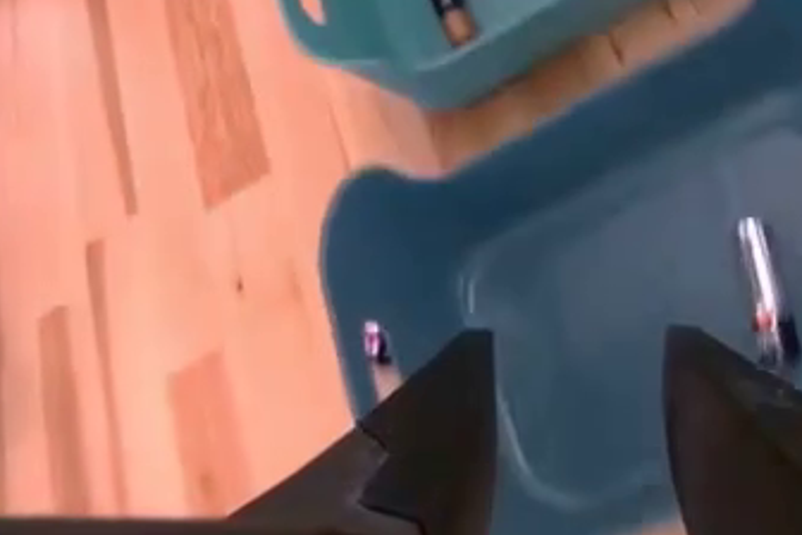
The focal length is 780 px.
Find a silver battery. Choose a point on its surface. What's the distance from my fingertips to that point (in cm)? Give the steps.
Where the fingertips would meet: pixel (572, 365), depth: about 10.9 cm
Silver battery: pixel (772, 326), depth: about 26.3 cm
Ahead = object depth - fingertip depth = 26.3 - 10.9 = 15.4 cm
Right of the fingertips: about 8.3 cm
Down from the fingertips: about 1.3 cm
Total distance = sqrt(ahead^2 + right^2 + down^2) = sqrt(15.4^2 + 8.3^2 + 1.3^2) = 17.5 cm
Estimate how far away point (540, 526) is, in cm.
26.3
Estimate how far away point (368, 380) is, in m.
0.258
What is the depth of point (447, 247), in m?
0.315
